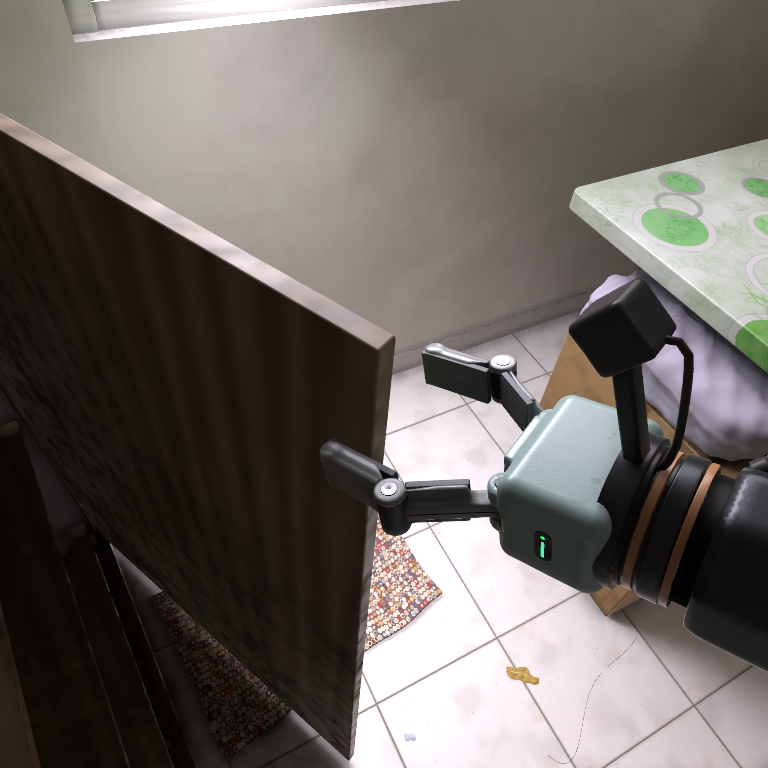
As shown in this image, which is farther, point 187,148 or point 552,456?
point 187,148

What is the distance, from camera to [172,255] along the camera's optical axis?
1.210 feet

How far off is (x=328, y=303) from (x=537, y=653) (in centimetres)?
123.7

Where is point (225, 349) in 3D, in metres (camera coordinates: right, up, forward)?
(-0.106, 0.023, 0.401)

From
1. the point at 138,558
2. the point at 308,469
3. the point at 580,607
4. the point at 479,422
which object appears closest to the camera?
the point at 308,469

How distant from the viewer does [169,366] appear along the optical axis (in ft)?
1.588

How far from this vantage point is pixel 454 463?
163.2 centimetres

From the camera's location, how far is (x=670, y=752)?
1.204 metres

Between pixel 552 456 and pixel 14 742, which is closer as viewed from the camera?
pixel 552 456

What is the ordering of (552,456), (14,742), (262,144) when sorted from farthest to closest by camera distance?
(262,144), (14,742), (552,456)

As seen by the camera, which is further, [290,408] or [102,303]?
[102,303]

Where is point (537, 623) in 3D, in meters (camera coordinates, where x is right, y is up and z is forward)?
(0.348, -0.543, 1.358)

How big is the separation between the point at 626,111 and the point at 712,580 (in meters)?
1.584

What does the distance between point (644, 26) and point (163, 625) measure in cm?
170.9

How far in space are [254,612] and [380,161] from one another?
921 millimetres

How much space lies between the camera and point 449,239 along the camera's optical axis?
1540 mm

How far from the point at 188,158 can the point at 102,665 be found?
0.997 meters

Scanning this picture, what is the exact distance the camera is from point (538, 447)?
263 mm

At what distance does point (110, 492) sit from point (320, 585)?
565 millimetres

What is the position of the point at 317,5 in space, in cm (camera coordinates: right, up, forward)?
(-11.5, 65.3, 103.3)

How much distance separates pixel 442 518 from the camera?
0.278 metres

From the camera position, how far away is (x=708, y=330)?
102.5 cm

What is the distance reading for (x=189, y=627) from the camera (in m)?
1.302
